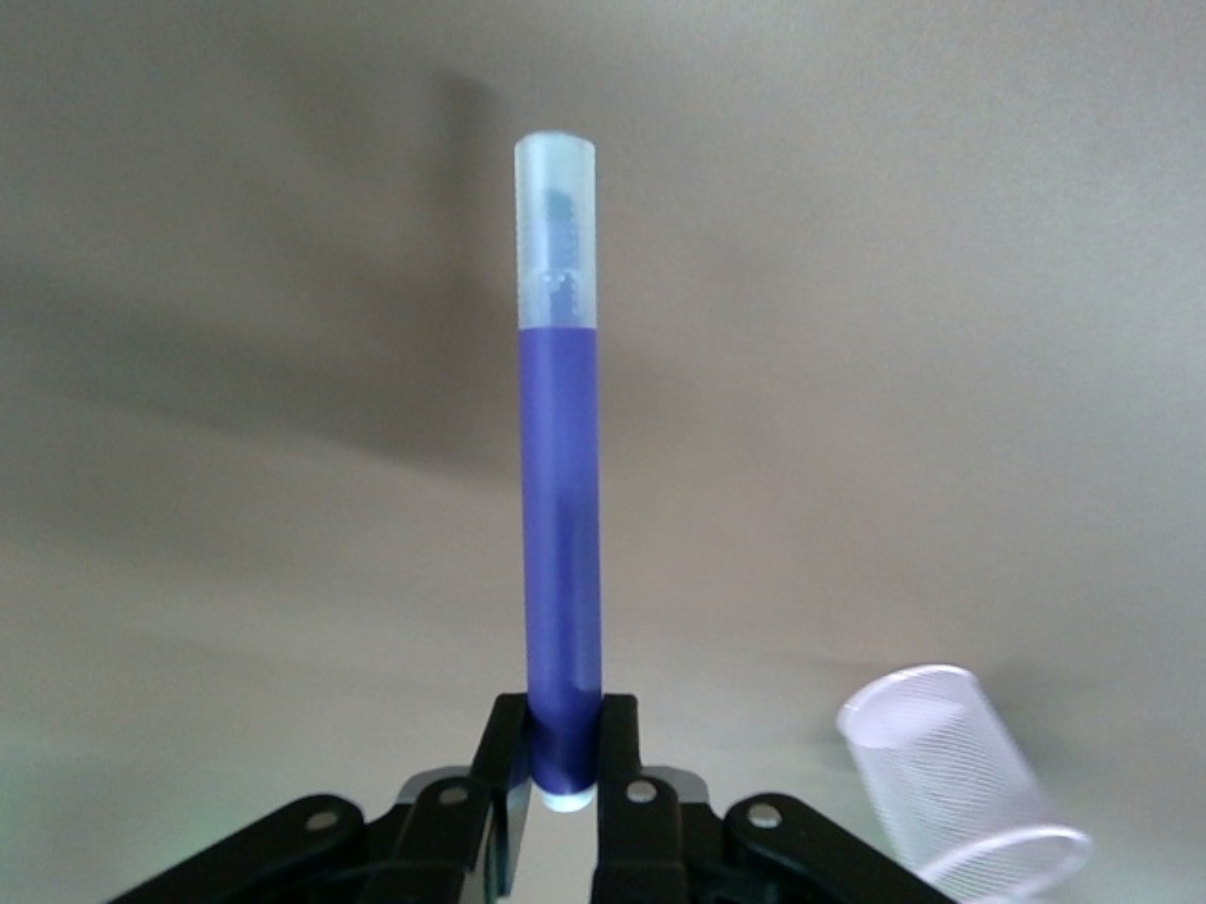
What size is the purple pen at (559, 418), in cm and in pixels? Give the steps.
Physical span ≈ 13.0 cm
Edges: (554, 132), (566, 810)
Apparent span = √((566 - 554)² + (810 - 132)²) = 678 px
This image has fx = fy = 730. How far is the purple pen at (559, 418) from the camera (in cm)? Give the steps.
Depth = focal length · physical span / apparent span = 730 · 13.0 / 678 = 14.0 cm
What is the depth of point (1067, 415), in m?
0.30
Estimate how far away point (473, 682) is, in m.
0.34
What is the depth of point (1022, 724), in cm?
46.0
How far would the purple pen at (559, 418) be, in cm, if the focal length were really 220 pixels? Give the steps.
Depth = focal length · physical span / apparent span = 220 · 13.0 / 678 = 4.2 cm
